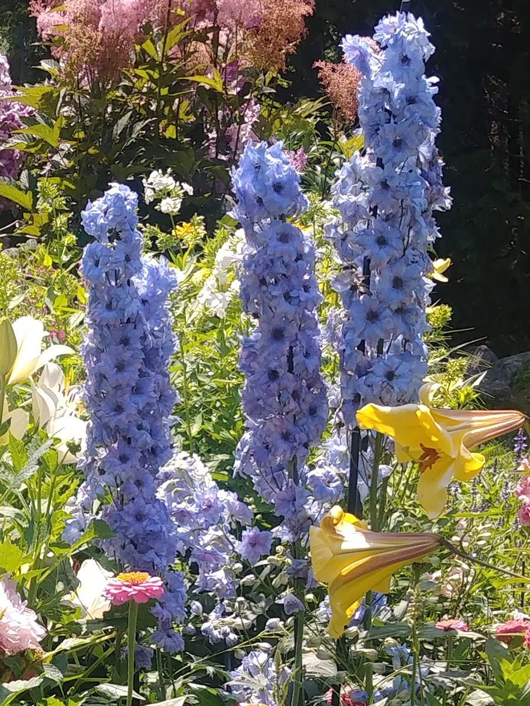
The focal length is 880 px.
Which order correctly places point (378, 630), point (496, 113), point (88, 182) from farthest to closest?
point (496, 113) > point (88, 182) > point (378, 630)

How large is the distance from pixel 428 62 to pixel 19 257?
12.3ft

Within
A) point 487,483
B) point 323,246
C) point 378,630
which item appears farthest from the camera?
point 323,246

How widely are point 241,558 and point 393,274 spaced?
0.84m

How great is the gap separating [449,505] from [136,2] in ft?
10.5

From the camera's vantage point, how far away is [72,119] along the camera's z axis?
4.99 m

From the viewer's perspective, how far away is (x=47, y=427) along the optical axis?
162cm

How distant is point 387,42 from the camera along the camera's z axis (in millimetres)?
1490

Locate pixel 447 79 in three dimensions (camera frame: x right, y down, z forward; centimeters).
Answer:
(140, -210, 678)

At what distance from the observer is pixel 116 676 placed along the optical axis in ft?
5.33

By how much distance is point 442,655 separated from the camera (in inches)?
74.0

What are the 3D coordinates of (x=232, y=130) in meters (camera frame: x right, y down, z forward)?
(-0.20, -1.37, 5.46)

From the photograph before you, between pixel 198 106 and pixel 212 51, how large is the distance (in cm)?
33

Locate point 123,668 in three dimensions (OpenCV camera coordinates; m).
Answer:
(-0.27, 0.60, 1.69)

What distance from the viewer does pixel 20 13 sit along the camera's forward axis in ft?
32.7

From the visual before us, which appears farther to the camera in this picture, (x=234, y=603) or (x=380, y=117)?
(x=234, y=603)

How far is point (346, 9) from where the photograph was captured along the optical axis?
733 centimetres

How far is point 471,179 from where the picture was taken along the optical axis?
6613mm

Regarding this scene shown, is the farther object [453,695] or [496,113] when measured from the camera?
[496,113]

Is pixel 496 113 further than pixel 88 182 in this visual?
Yes

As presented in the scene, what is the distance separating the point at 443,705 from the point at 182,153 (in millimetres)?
3714

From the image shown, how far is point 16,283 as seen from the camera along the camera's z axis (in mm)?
3639

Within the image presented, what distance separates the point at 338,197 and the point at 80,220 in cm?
366
